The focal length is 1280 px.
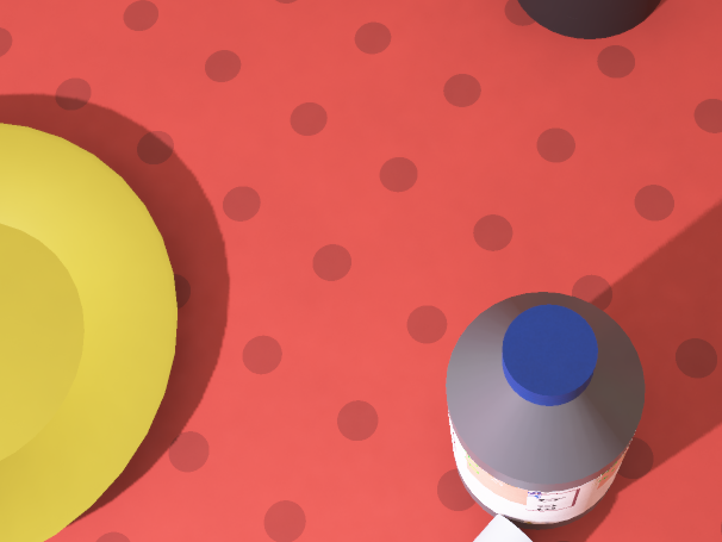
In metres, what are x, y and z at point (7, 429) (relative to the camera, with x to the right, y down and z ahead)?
(-0.152, 0.068, 0.556)

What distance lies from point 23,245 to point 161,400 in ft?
0.348

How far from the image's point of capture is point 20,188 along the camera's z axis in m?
0.589

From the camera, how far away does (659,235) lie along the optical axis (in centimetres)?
56.2

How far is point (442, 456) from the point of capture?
0.538 metres

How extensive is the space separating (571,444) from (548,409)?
0.018 meters

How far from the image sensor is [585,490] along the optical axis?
0.457m

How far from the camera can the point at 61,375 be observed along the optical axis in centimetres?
56.2

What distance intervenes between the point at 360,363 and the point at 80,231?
0.463 ft

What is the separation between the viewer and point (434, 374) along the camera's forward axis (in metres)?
0.550

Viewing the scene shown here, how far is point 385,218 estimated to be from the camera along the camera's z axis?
1.894 ft

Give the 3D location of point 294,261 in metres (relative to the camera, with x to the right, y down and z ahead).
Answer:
(-0.030, -0.004, 0.575)

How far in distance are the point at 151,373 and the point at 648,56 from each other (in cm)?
27.0

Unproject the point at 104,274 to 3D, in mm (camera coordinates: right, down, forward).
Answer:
(-114, 2, 571)

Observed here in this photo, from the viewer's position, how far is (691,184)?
56.9 cm

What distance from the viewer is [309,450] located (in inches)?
21.43
